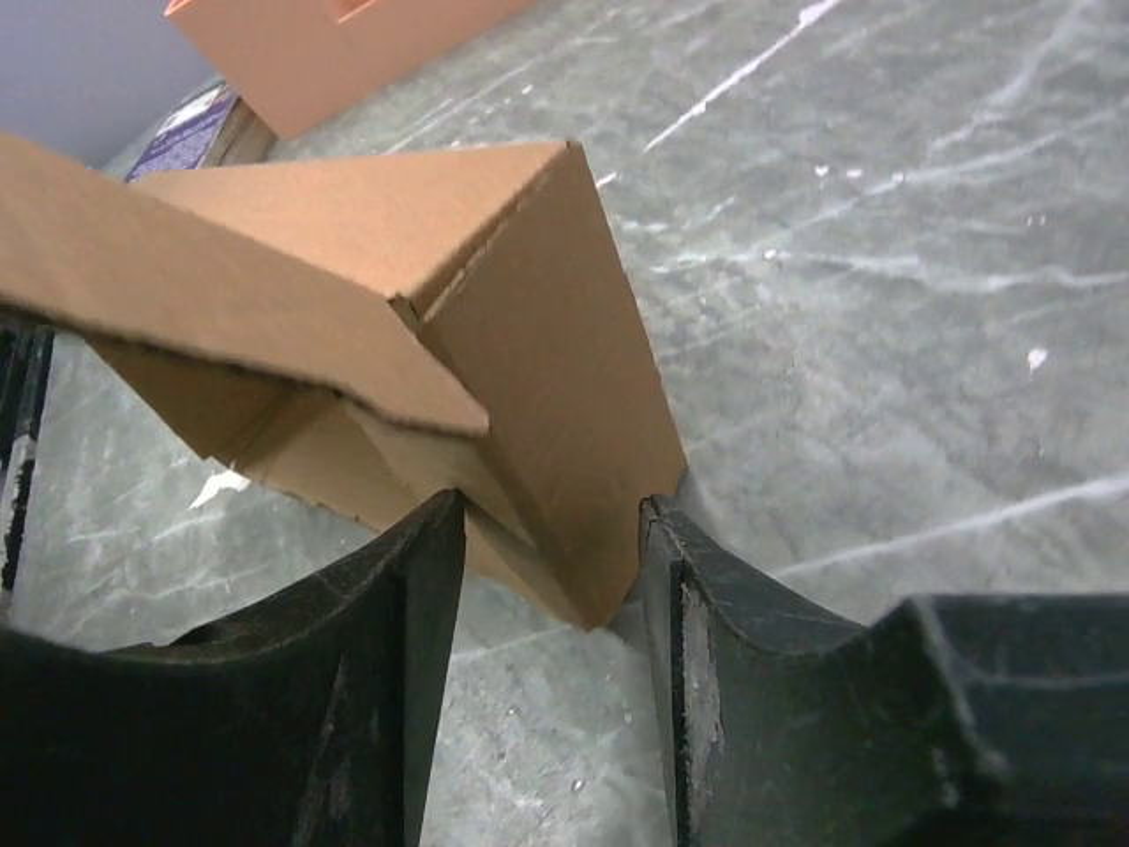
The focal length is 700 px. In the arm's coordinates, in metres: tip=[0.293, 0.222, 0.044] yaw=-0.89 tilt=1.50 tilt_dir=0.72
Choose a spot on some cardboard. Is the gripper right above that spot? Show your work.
Cardboard: at (374, 330)
Spot straight below the gripper: (563, 496)
Gap right in the picture ≈ 0.005 m (as if seen from straight overhead; perspective puts the point's pixel left of the landing spot)
Gap up in the picture ≈ -0.008 m (as if seen from straight overhead; perspective puts the point's pixel above the landing spot)
Picture right, in the arm's axes = (cos(yaw), sin(yaw)) = (cos(-0.89), sin(-0.89)) = (0.629, -0.777)
Picture up, in the arm's axes = (-sin(yaw), cos(yaw)) = (0.777, 0.629)
Move = gap right * picture right + gap up * picture up = 0.005 * (0.629, -0.777) + (-0.008) * (0.777, 0.629) = (-0.003, -0.009) m
Goal = tip + move = (0.293, 0.222) + (-0.003, -0.009) = (0.290, 0.213) m
Distance to move = sqrt((-0.003)^2 + (-0.009)^2) = 0.009 m
Lined up (within 0.02 m)? 0.009 < 0.02, so yes
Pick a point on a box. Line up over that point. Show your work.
Box: at (304, 60)
Spot straight below the gripper: (563, 496)
Gap right in the picture ≈ -0.176 m
Gap up in the picture ≈ 0.329 m
Picture right, in the arm's axes = (cos(yaw), sin(yaw)) = (cos(-0.89), sin(-0.89)) = (0.629, -0.777)
Picture up, in the arm's axes = (-sin(yaw), cos(yaw)) = (0.777, 0.629)
Move = gap right * picture right + gap up * picture up = -0.176 * (0.629, -0.777) + 0.329 * (0.777, 0.629) = (0.145, 0.344) m
Goal = tip + move = (0.293, 0.222) + (0.145, 0.344) = (0.438, 0.566) m
Distance to move = sqrt(0.145^2 + 0.344^2) = 0.373 m
Lined up to begin with (within 0.02 m)? 0.373 >= 0.02, so no
